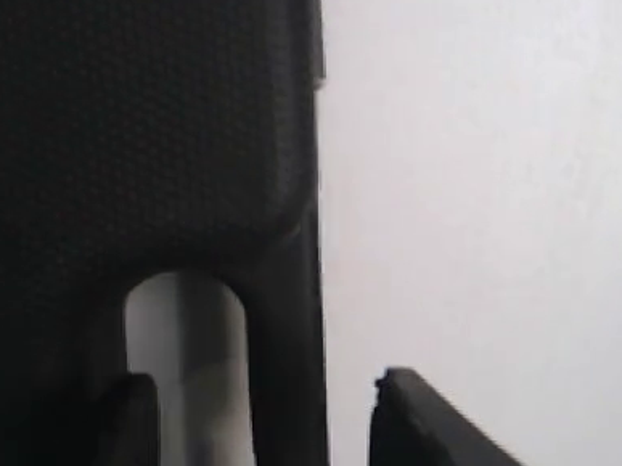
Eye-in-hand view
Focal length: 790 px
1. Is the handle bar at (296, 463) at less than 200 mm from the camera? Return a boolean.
true
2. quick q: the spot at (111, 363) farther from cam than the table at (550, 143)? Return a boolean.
false
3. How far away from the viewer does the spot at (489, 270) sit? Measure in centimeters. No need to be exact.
18
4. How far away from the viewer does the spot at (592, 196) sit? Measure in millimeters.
182
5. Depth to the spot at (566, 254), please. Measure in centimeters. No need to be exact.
18
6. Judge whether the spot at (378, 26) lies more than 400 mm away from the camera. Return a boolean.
false
